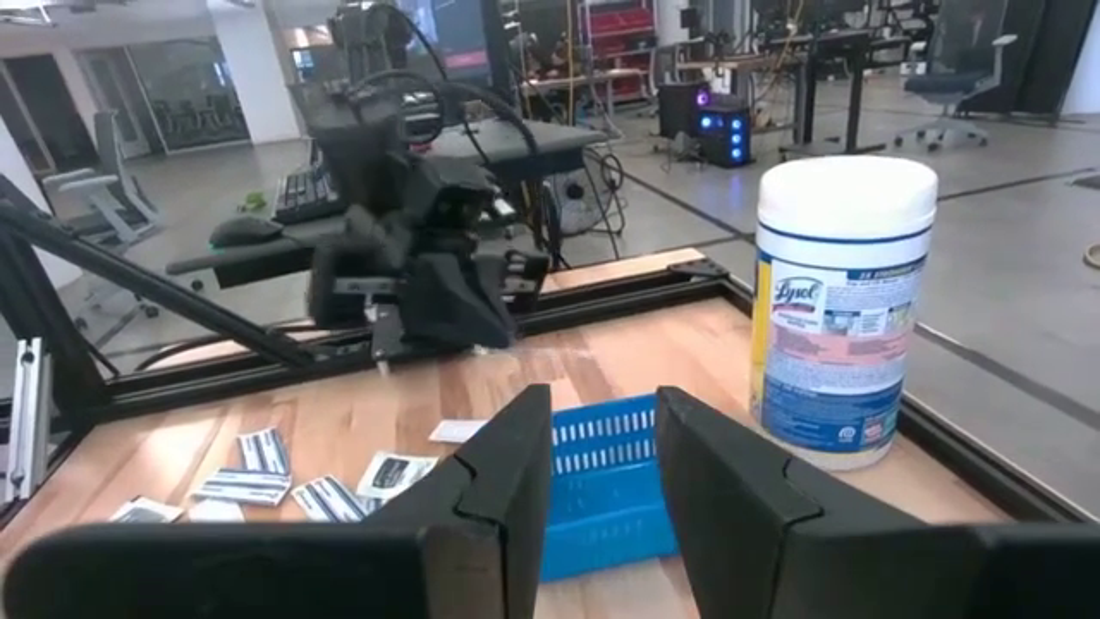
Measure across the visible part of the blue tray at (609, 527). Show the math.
True size ~ 11.7 cm
Edge pixels: (587, 407), (609, 567)
Size in pixels = sqrt((609 - 587)**2 + (567 - 407)**2) = 162 px
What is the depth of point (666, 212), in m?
3.895
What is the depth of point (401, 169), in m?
0.414
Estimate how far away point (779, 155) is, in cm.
475.5
